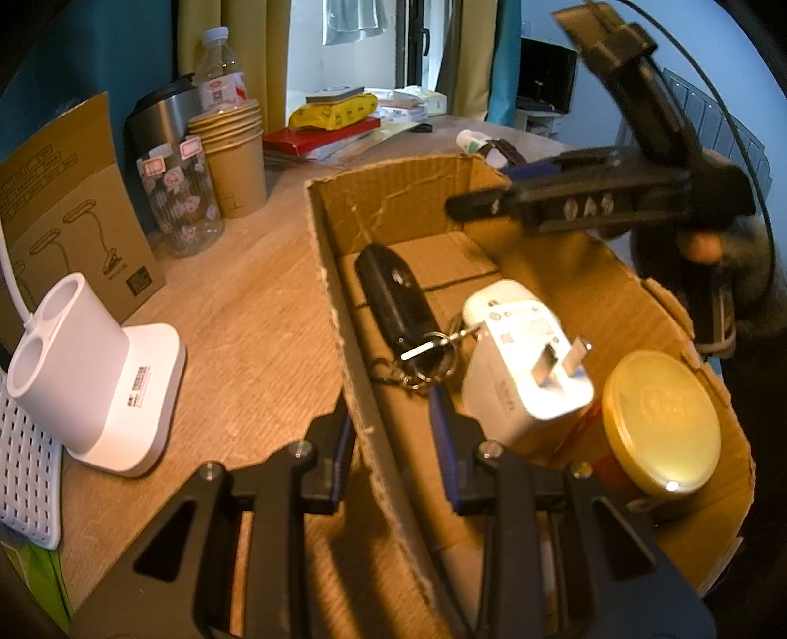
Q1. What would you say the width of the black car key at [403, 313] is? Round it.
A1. About 3 cm

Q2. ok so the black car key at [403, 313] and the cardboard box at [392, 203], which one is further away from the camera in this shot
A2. The cardboard box

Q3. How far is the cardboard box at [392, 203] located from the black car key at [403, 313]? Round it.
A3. About 10 cm

